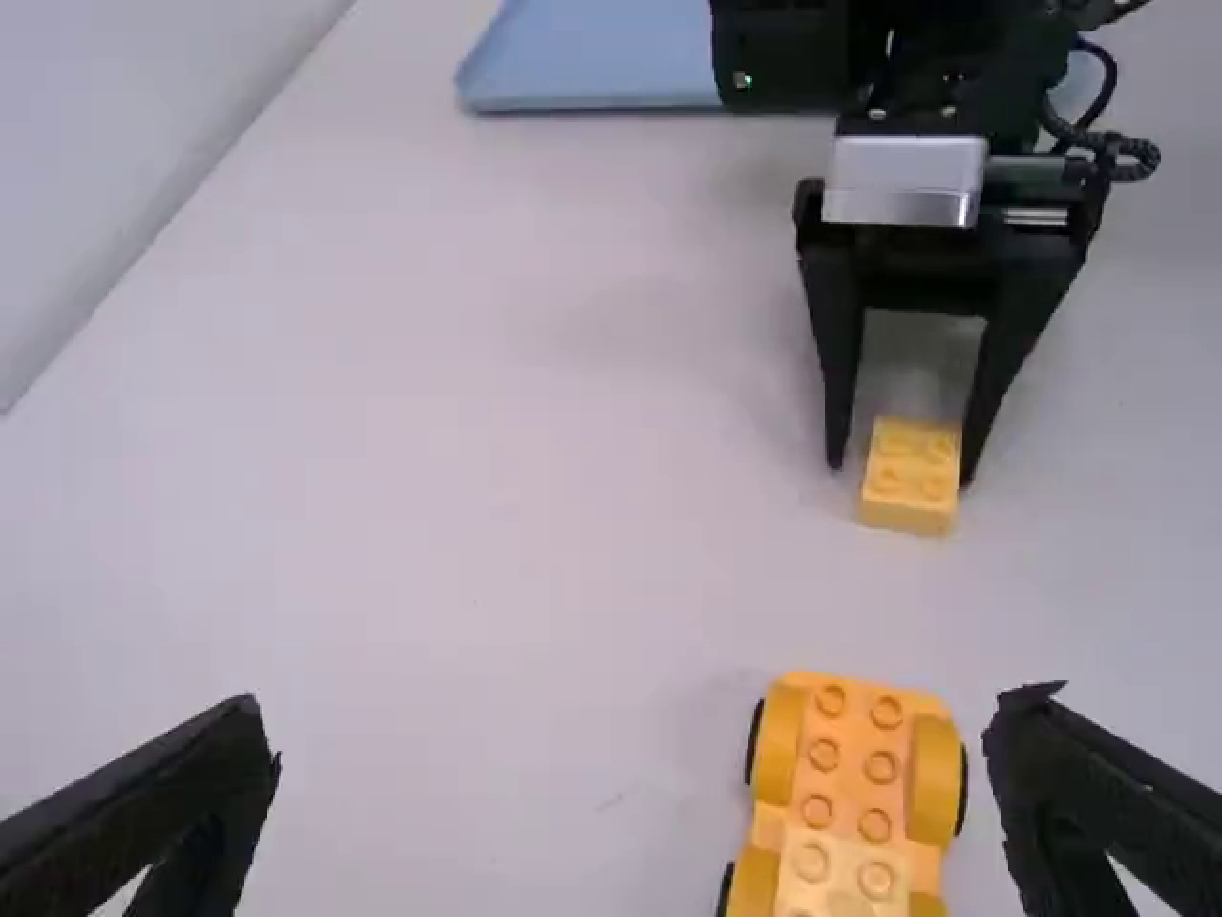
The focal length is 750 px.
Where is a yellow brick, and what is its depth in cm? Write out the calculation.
Location: (909, 488)
Opposite edges: (904, 529), (922, 424)
Apparent size = √((922 − 904)² + (529 − 424)²) = 107 px
True size ≈ 4.0 cm
Distance from the camera = focal length × true size / apparent size = 750 × 4.0 / 107 = 28.0 cm
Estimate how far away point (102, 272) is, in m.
0.47
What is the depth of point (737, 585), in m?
0.27
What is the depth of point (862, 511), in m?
0.27
